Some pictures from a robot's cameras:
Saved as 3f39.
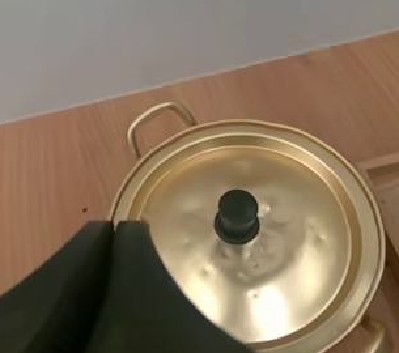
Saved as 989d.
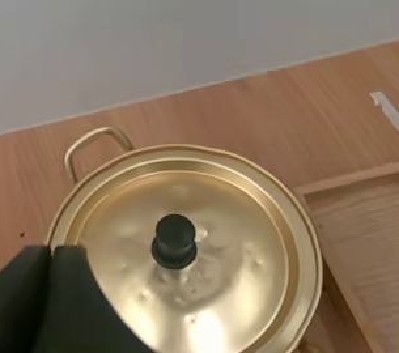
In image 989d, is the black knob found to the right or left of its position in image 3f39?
left

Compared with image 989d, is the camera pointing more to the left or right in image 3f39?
left

